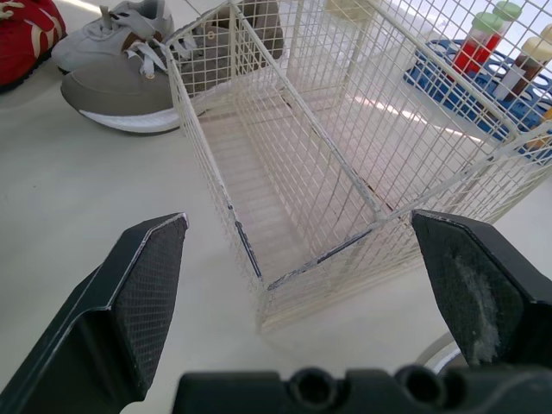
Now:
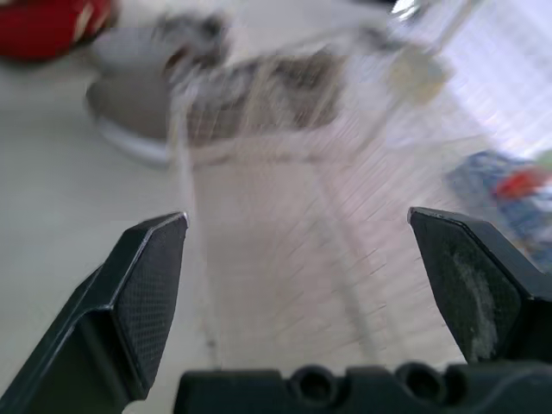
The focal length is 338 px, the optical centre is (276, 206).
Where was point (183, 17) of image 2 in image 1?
[122, 4]
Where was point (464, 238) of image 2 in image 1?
on the gripper
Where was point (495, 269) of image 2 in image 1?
on the gripper
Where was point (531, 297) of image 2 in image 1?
on the gripper
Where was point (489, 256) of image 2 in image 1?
on the gripper
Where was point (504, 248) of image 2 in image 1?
on the gripper
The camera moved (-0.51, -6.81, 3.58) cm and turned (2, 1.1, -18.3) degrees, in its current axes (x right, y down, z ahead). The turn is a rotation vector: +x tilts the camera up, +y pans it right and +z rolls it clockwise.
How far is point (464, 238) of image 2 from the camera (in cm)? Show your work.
Same point in image 1: it moves with the camera, so can't triangulate
Estimated depth ≈ 7.3 cm
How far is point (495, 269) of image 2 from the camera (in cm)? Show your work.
Same point in image 1: it moves with the camera, so can't triangulate
Estimated depth ≈ 6.4 cm
